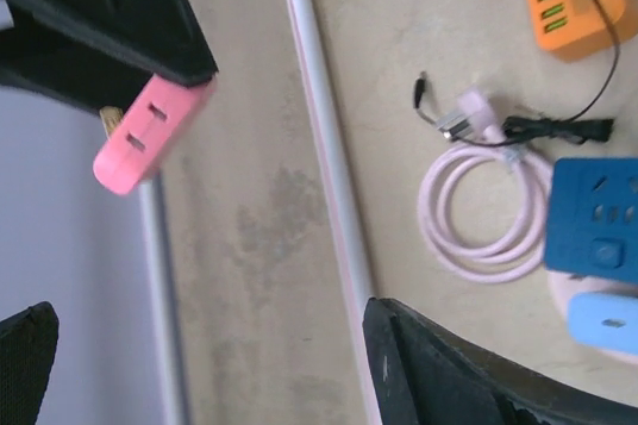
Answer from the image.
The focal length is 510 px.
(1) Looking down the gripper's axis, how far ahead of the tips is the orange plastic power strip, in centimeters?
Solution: 21.2
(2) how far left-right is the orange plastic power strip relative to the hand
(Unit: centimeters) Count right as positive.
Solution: 20.8
